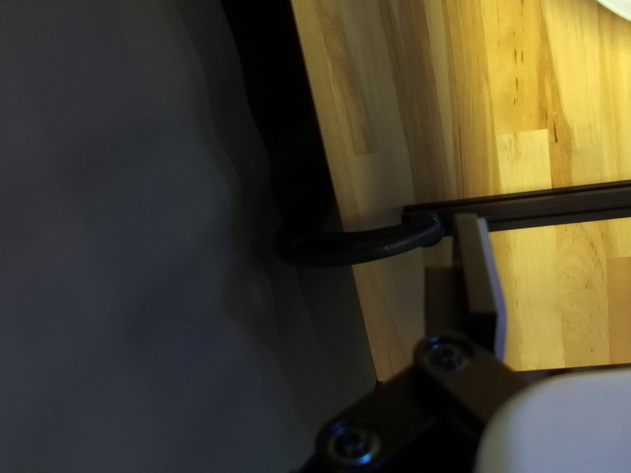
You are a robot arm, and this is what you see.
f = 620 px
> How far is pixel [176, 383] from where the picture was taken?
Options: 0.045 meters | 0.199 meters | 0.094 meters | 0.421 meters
0.421 meters
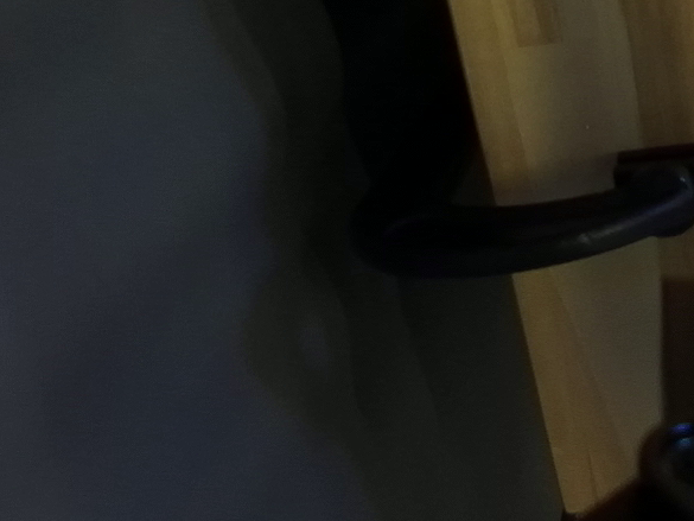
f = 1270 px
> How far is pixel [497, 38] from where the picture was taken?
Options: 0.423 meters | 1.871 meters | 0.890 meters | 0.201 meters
0.423 meters
